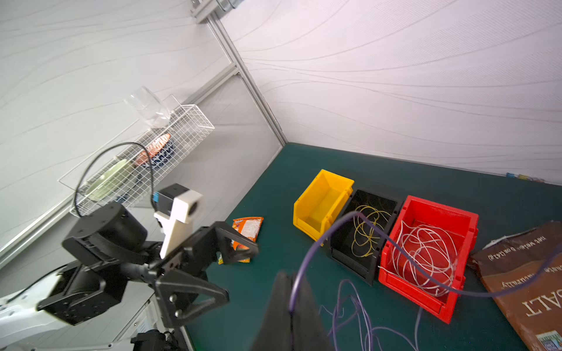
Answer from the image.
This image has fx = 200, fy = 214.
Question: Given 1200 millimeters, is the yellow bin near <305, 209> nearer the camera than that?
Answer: Yes.

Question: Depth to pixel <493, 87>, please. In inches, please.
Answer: About 15.4 inches.

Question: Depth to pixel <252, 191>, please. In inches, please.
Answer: 33.9 inches, roughly.

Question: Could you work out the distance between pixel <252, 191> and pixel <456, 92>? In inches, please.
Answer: Close to 28.3 inches.

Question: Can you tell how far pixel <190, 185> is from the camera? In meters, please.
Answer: Estimated at 0.743 meters.

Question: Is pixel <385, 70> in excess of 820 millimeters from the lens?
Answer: No.

